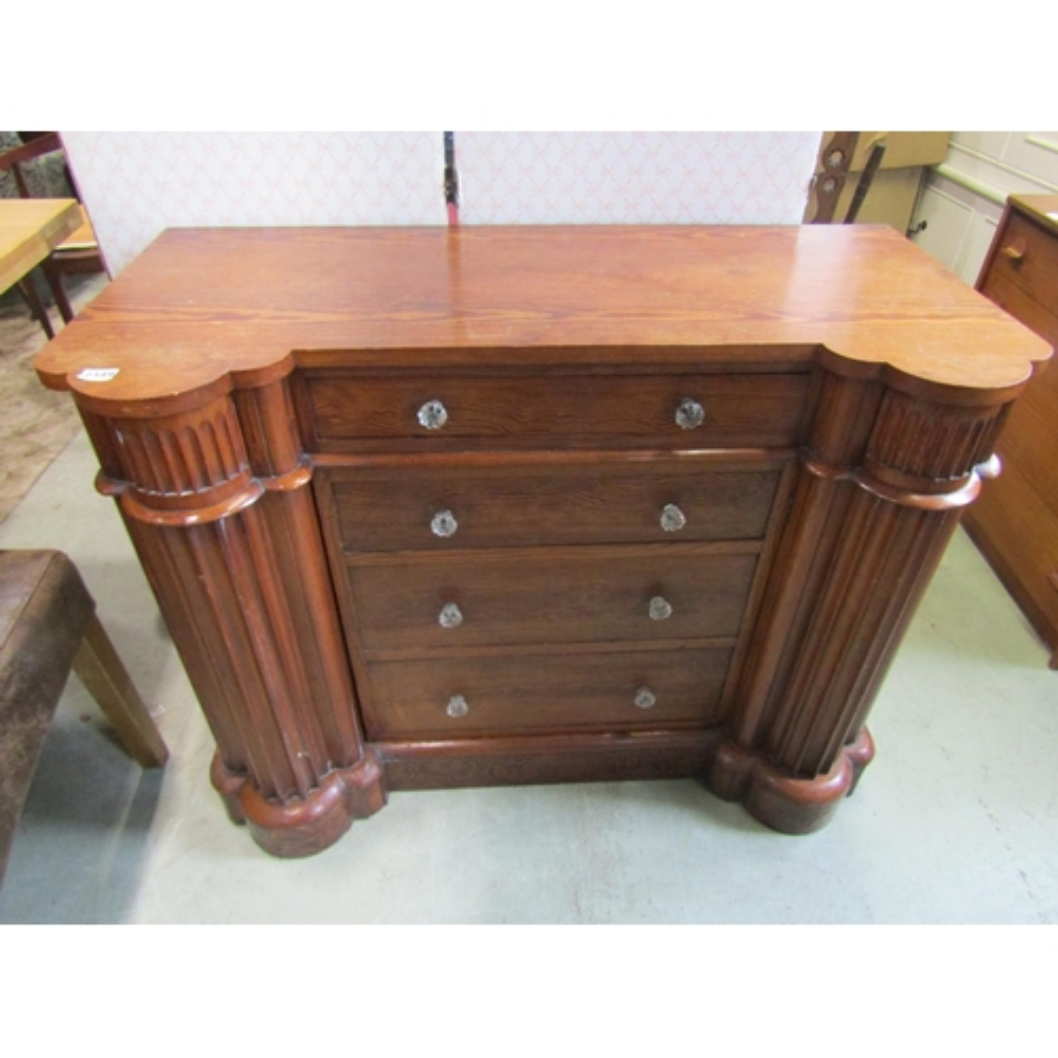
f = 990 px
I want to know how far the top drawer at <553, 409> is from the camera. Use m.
About 1.18 meters
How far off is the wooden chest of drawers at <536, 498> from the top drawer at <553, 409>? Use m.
About 0.13 meters
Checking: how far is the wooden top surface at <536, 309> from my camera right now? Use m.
About 1.19 meters
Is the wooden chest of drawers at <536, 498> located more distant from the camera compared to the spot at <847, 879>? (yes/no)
No
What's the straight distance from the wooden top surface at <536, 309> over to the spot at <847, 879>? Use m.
About 0.96 meters
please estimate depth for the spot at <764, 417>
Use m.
About 1.20 meters
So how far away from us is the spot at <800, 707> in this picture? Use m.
About 1.41 meters
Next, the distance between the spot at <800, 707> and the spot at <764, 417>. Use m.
About 0.46 meters
